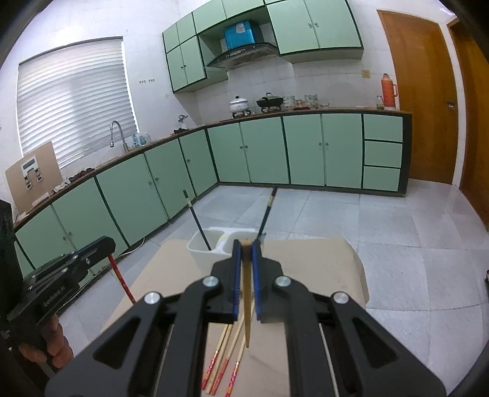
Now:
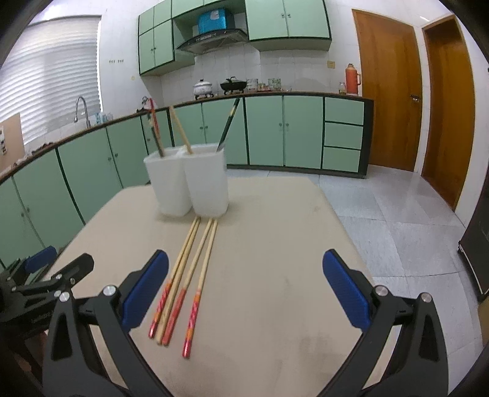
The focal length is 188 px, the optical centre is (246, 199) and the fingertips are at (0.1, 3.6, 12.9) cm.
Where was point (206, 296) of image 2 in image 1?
[242, 366]
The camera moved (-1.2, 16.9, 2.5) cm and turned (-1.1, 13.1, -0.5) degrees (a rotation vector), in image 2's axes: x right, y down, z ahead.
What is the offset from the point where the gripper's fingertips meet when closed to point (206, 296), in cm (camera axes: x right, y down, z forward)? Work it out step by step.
Same point in image 1: (242, 366)
Lens distortion: too large to triangulate
Estimated depth ≈ 20.5 cm
Right of the camera ≈ -4.9 cm
Down from the camera ≈ 11.9 cm
Offset = (right, down, depth) - fingertips = (-4.9, 11.9, 20.5) - (0.1, 3.6, 12.9) = (-5.0, 8.3, 7.6) cm
Would the fingertips close on that exact spot? no
